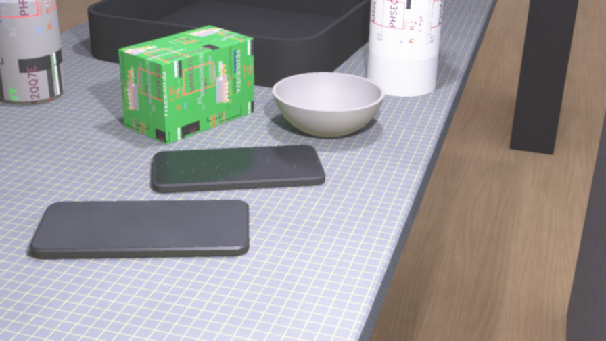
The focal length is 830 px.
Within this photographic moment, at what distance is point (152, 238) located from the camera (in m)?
0.59

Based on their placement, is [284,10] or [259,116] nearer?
[259,116]

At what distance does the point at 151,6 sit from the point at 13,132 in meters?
0.38

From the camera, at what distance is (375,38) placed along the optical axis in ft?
2.89

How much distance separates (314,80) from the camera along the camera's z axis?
0.83 m

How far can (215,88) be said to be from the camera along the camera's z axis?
2.575 ft

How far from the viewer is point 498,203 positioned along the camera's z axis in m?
2.08

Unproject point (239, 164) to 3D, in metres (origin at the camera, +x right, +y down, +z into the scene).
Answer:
(-0.054, -0.005, 0.707)

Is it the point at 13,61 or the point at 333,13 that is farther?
the point at 333,13

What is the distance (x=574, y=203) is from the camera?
2093 mm

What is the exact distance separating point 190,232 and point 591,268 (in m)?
0.89

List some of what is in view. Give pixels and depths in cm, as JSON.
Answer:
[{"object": "phone", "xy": [236, 168], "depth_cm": 69.9}, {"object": "bin", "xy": [245, 19], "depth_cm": 113.7}, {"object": "box", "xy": [187, 82], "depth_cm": 75.5}, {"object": "bowl", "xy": [328, 98], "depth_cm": 83.4}]

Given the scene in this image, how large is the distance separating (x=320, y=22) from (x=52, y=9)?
1.358 ft

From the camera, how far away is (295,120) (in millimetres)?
762

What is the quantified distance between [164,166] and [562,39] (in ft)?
5.76

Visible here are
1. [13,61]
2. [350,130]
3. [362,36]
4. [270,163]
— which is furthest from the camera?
[362,36]

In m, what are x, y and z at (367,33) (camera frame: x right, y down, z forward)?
(0.082, -0.174, 1.057)

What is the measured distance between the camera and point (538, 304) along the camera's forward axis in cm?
169.1
